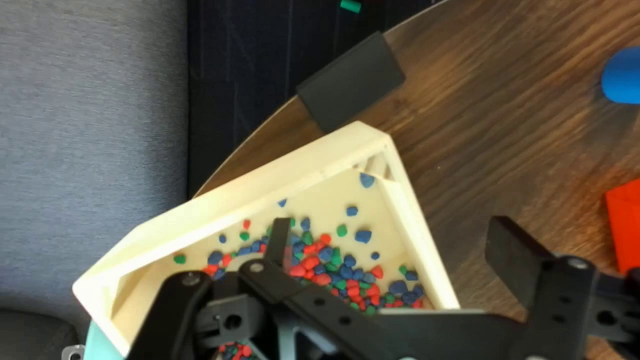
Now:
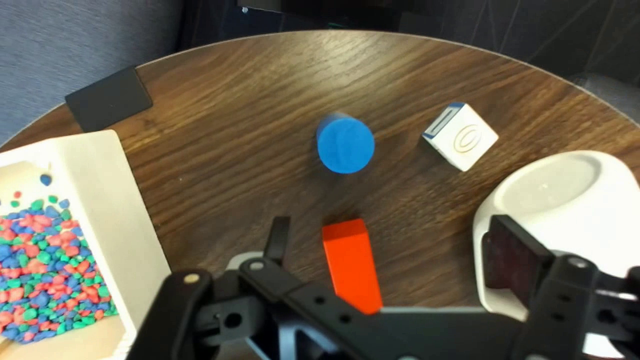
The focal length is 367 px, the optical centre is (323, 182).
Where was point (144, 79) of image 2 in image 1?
[394, 48]
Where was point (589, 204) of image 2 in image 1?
out of view
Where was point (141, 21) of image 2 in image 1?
[160, 22]
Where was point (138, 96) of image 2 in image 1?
[388, 71]
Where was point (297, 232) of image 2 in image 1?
[575, 204]
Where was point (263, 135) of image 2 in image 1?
[538, 92]
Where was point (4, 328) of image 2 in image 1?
out of view
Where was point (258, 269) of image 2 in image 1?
on the gripper
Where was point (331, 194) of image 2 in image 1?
[616, 150]
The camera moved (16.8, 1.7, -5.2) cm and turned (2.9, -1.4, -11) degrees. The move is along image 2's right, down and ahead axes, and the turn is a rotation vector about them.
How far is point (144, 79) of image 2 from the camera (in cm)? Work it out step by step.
In image 1: (394, 48)
Lens distortion: small
With the camera's turn undone = (394, 48) rotated by (-2.9, 1.4, 11) degrees = (424, 84)
Disparity in x = 424 − 144 = 280 px
Pixels from centre = 424 − 323 = 101 px
Depth = (focal length × move right − pixels from centre × move ahead) ÷ disparity = (367 × 16.8 − 101 × (-5.2)) ÷ 280 = (6165.6 − (-525.2)) ÷ 280 = 6690.8 ÷ 280 = 23.9 cm
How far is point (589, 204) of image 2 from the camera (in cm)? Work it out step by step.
In image 1: out of view, so can't triangulate
Depth ≈ 19.1 cm
